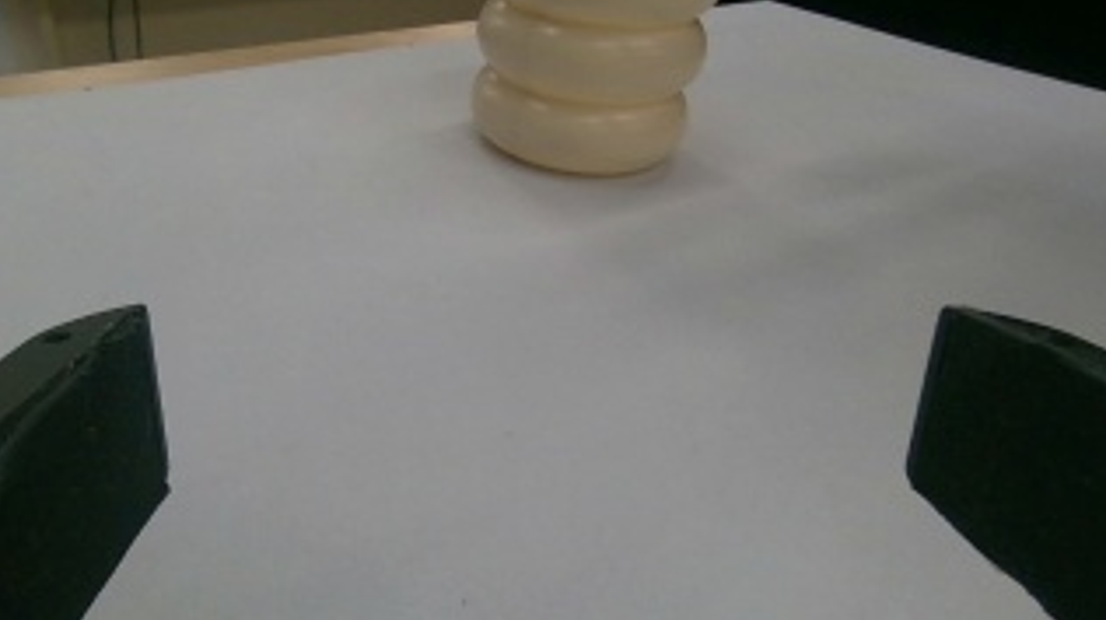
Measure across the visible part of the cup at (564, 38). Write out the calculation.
Real span ≈ 9.9 cm
Edges: (477, 30), (706, 52)
Span in the image = sqrt((706 - 477)^2 + (52 - 30)^2) = 230 px
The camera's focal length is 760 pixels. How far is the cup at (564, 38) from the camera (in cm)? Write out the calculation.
Depth = focal length * real span / span in the image = 760 * 9.9 / 230 = 32.7 cm
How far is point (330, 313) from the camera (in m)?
0.241
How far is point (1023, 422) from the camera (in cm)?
7.6
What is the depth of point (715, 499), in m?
0.187
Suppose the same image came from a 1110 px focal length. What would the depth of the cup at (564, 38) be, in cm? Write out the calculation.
Depth = focal length * real span / span in the image = 1110 * 9.9 / 230 = 47.8 cm
